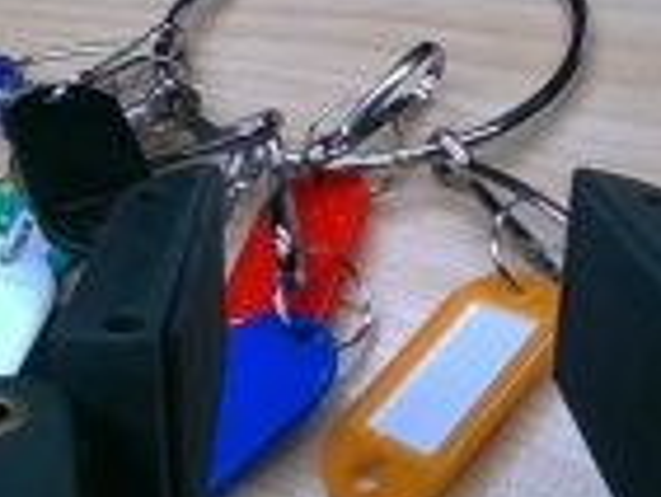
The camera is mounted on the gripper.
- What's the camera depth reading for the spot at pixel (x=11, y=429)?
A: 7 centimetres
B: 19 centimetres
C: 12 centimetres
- A: 7 centimetres
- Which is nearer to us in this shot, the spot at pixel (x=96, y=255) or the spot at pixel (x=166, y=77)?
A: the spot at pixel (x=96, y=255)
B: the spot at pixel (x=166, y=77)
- A: the spot at pixel (x=96, y=255)
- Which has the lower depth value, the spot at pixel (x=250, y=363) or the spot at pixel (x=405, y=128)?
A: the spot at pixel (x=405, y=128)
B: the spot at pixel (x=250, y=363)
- B: the spot at pixel (x=250, y=363)
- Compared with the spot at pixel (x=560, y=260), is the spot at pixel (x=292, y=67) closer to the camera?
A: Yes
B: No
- B: No
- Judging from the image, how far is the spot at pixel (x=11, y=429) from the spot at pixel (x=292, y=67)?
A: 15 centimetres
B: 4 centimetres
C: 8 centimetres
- A: 15 centimetres
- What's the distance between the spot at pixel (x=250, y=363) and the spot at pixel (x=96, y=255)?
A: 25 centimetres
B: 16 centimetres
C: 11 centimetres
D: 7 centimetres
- D: 7 centimetres
